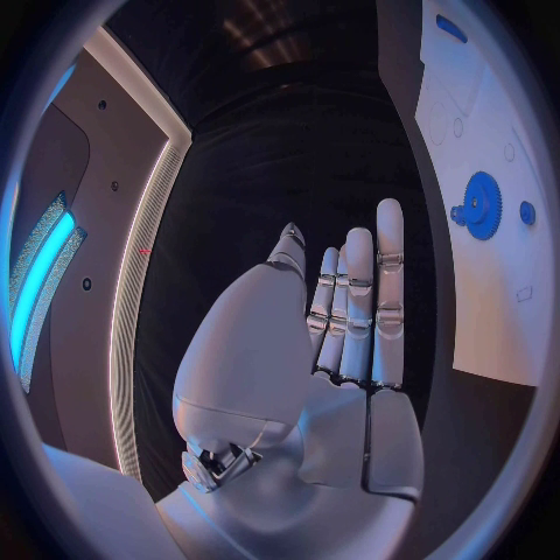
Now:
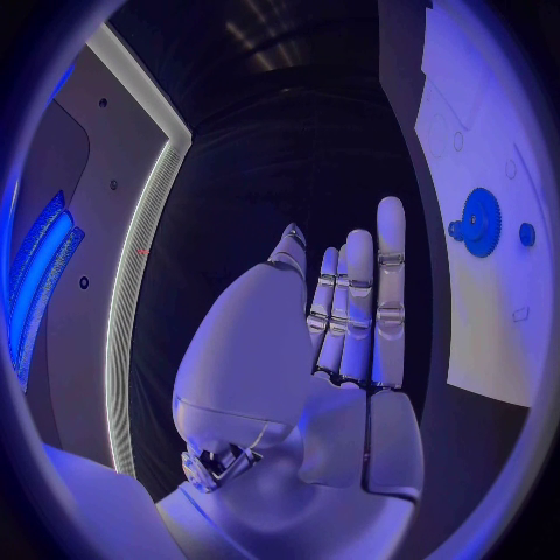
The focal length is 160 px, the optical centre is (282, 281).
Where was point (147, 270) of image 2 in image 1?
[149, 270]
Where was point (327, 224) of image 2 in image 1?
[328, 218]
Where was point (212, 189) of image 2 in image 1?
[213, 187]
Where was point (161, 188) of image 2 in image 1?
[162, 188]
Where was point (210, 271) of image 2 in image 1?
[212, 268]
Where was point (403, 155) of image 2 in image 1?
[403, 148]
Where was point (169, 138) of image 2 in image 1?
[169, 137]
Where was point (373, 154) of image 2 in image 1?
[374, 147]
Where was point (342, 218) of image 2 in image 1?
[343, 212]
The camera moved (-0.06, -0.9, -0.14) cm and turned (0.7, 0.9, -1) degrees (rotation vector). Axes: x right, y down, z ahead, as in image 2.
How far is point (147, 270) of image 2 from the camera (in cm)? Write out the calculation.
Match in image 1: (149, 270)
Lens distortion: too large to triangulate
Depth by eye ≈ 108.7 cm
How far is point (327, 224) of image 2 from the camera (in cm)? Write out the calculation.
Match in image 1: (328, 218)
Lens distortion: too large to triangulate
Depth by eye ≈ 65.6 cm
